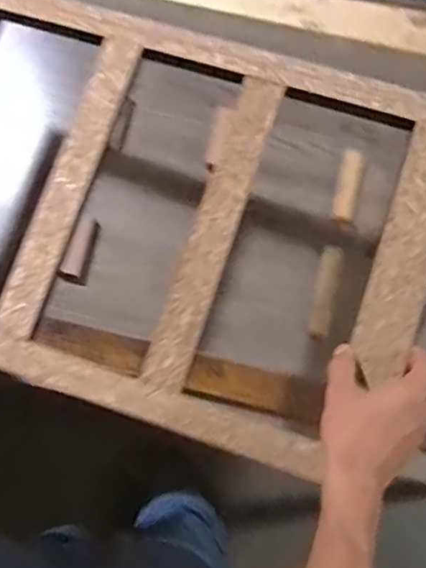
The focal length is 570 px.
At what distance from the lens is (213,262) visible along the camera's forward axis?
52.9cm

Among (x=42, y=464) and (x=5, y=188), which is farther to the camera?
(x=42, y=464)

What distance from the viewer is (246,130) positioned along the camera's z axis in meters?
0.556

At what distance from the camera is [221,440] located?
0.490 m

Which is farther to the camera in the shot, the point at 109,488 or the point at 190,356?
the point at 109,488

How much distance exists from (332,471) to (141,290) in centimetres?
37.0

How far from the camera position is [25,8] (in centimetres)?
58.4

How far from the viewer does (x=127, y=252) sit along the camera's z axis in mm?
732

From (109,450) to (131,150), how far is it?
49.3 centimetres

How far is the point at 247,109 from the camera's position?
0.566 meters

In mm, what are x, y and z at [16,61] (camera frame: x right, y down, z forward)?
(-263, -293, 759)

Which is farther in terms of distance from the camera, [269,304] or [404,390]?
[269,304]

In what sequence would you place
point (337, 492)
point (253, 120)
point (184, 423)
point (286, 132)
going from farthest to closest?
point (286, 132) > point (253, 120) > point (184, 423) > point (337, 492)

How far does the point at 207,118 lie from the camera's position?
75.8cm

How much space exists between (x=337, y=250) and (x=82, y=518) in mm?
587

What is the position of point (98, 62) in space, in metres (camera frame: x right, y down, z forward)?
(-0.121, -0.229, 0.600)

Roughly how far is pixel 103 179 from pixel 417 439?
0.494 m

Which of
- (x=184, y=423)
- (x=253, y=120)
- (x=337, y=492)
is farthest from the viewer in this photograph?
(x=253, y=120)

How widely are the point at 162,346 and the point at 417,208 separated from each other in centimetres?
26.5

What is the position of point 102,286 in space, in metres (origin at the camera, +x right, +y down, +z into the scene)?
(-0.141, 0.004, 0.713)

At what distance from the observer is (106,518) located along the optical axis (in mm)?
901

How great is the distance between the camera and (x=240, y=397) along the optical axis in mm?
667

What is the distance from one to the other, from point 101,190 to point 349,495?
49.3 centimetres
